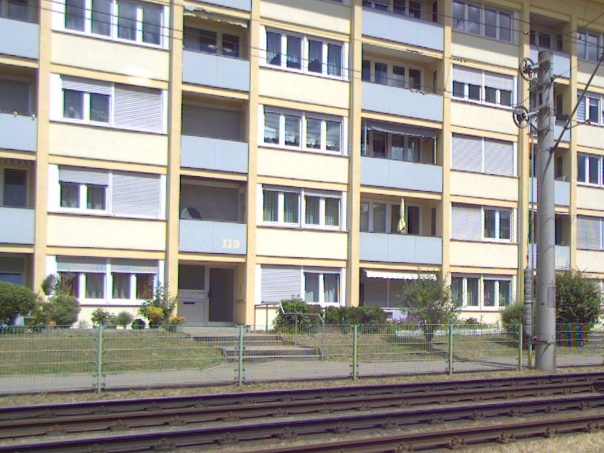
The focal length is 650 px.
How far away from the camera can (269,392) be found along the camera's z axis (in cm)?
1115

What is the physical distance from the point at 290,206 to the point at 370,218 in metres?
3.38

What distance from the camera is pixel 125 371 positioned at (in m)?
13.1

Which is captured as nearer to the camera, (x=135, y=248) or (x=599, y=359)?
(x=599, y=359)

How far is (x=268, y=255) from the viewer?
73.4ft

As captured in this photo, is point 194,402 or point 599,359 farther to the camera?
point 599,359

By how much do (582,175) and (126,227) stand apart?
18.9m

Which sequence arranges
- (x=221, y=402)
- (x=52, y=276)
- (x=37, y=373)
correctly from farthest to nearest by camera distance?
(x=52, y=276) > (x=37, y=373) > (x=221, y=402)

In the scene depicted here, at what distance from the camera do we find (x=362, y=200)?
25.0 m

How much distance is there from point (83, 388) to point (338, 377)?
189 inches

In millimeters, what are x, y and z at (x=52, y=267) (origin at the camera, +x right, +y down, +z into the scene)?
(-7376, 1215, 20373)

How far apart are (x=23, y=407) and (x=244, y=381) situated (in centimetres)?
387

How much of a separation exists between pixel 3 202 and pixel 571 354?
16926 millimetres

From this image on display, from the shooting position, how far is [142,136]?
21.5 metres

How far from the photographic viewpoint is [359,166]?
23.6 m

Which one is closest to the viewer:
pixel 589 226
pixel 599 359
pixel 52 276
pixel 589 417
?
pixel 589 417

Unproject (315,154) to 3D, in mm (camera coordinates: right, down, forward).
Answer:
(544, -2429, 23250)

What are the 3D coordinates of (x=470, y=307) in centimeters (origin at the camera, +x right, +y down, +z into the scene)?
(662, 301, 2468)

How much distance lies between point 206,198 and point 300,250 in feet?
11.8

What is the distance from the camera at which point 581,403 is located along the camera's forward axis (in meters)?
9.94

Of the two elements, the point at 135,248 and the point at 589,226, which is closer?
the point at 135,248

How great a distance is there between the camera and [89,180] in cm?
2117

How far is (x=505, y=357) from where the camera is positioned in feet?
50.7
